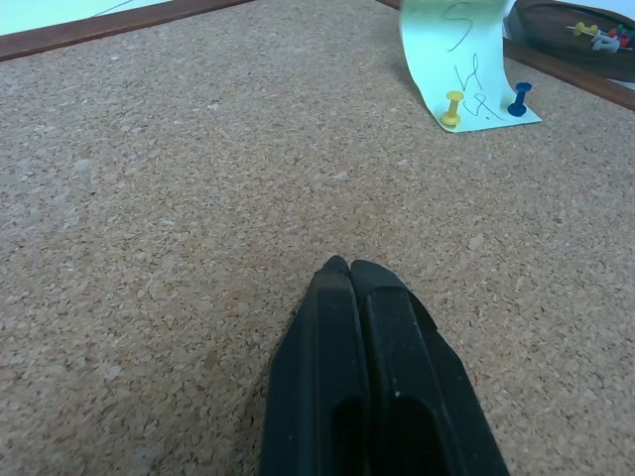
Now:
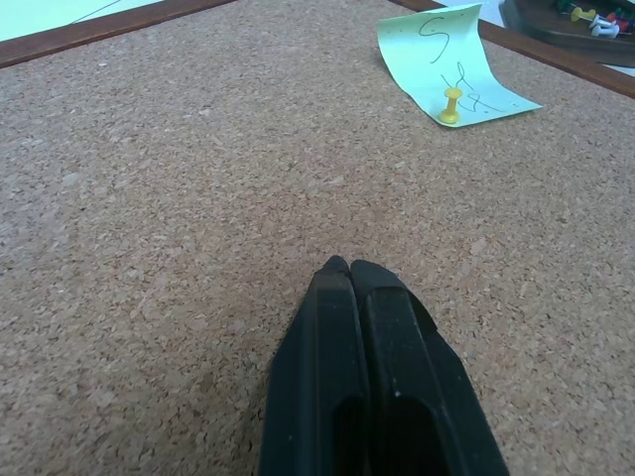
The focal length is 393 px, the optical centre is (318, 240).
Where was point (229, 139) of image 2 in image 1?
[237, 132]
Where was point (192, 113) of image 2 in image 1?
[201, 107]
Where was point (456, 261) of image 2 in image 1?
[455, 254]
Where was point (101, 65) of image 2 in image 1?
[113, 59]
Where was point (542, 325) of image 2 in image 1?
[536, 318]
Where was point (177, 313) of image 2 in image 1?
[183, 294]
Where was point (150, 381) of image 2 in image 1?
[156, 356]
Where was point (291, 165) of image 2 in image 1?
[296, 159]
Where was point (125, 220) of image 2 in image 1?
[134, 205]
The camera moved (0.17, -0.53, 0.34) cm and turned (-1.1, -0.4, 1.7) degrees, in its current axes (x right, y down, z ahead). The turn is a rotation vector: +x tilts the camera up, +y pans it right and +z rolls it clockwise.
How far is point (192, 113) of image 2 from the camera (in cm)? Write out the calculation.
In image 1: (201, 107)
Lens distortion: small
Without the rotation = (201, 107) rotated by (1.1, 0.4, -1.7) degrees = (199, 102)
Disparity in y = 102 - 113 = -11 px
Pixels from centre = 102 - 240 = -138 px
Depth = (focal length · move down - pixels from centre · move ahead) / disparity = (393 · (-0.53) - (-138) · 0.34) / (-11) = (-208.29 - (-46.92)) / (-11) = -161.37 / (-11) = 14.7 cm
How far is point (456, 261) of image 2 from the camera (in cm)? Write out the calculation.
In image 1: (455, 254)
Lens distortion: small
Without the rotation = (455, 254) rotated by (1.1, 0.4, -1.7) degrees = (458, 242)
Disparity in y = 242 - 261 = -19 px
Pixels from centre = 242 - 240 = 2 px
Depth = (focal length · move down - pixels from centre · move ahead) / disparity = (393 · (-0.53) - 2 · 0.34) / (-19) = (-208.29 - 0.68) / (-19) = -208.97 / (-19) = 11.0 cm
